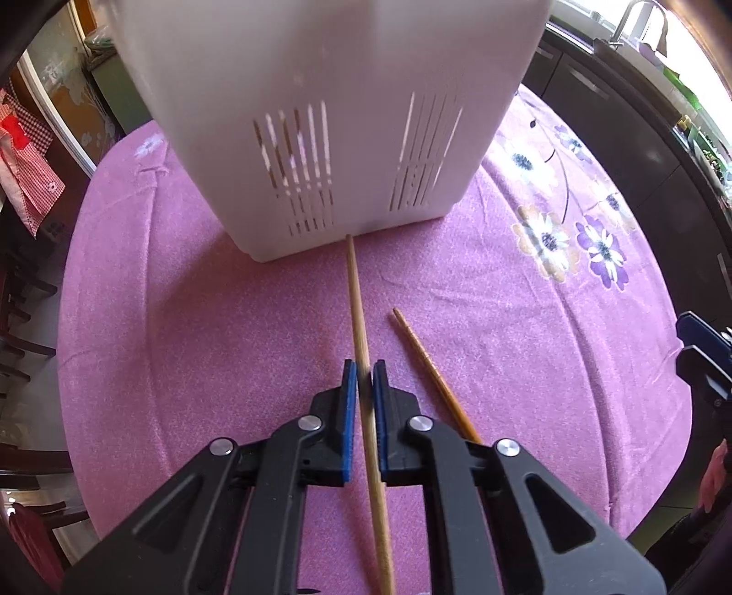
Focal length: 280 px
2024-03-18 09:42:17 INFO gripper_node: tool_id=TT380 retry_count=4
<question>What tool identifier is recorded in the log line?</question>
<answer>The tool identifier recorded in the log line is TT380.</answer>
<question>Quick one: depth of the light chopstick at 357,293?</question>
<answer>141 millimeters</answer>
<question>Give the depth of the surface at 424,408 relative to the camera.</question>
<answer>135 millimeters</answer>
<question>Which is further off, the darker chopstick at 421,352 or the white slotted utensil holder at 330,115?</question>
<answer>the darker chopstick</answer>
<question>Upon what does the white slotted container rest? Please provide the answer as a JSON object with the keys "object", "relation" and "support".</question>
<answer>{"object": "white slotted container", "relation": "on", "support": "table covered with a cloth"}</answer>
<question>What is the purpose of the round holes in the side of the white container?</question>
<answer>The openings are narrow slots, not round holes.</answer>
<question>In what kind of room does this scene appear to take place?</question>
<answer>The scene appears to take place in a kitchen, with a sink and a faucet visible in the background.</answer>
